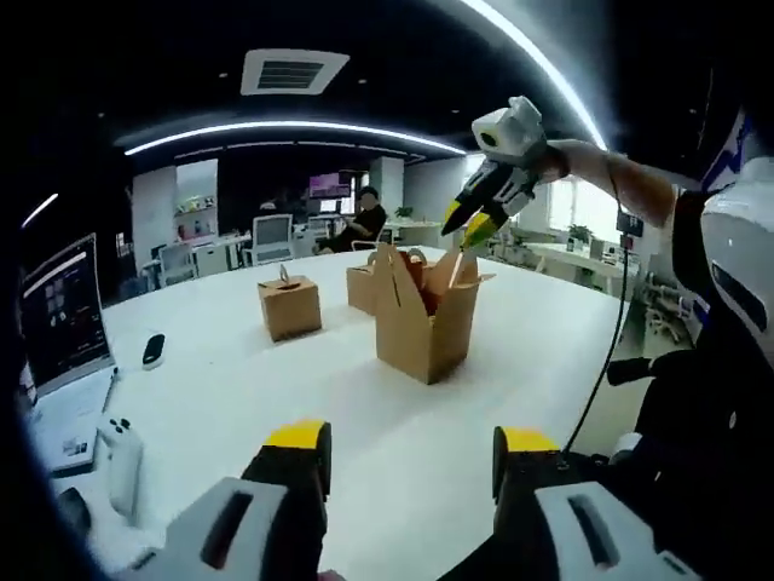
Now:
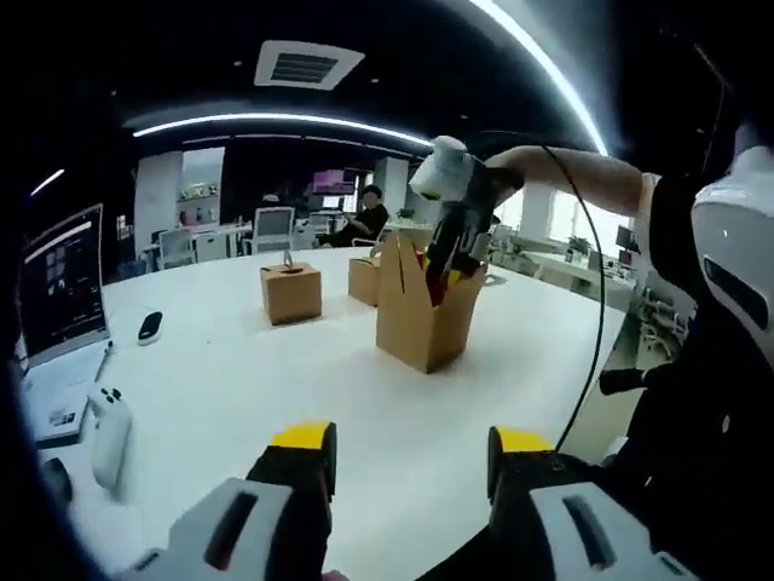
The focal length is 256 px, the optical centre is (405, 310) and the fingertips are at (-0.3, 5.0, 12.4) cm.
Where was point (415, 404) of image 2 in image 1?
[418, 417]
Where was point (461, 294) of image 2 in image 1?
[458, 302]
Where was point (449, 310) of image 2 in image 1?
[446, 319]
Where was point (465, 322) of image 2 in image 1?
[465, 326]
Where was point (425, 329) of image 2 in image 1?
[424, 339]
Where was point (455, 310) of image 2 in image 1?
[453, 316]
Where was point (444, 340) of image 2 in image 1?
[444, 348]
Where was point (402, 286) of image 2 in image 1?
[396, 298]
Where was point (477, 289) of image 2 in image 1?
[474, 296]
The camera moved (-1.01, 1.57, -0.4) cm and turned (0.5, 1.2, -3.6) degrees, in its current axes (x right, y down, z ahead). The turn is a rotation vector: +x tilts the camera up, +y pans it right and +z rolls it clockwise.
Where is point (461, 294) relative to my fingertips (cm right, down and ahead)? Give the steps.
Match in image 1: (458, 302)
Lens distortion: small
Without the rotation = (458, 302) rotated by (-0.5, -1.2, 3.6) degrees = (453, 307)
Parallax in y = 307 - 294 = 13 px
Pixels from centre = 307 - 310 = -3 px
Depth = (focal length * move down - pixels from centre * move ahead) / parallax = (256 * 1.57 - (-3) * (-0.4)) / 13 = (401.92 - 1.2) / 13 = 400.72 / 13 = 30.8 cm
Right of the camera ≈ 6.9 cm
Down from the camera ≈ -1.9 cm
Offset = (right, down, depth) - fingertips = (6.9, -1.9, 30.8) - (-0.3, 5.0, 12.4) = (7.2, -6.9, 18.4) cm
Would the fingertips close on that exact spot? no
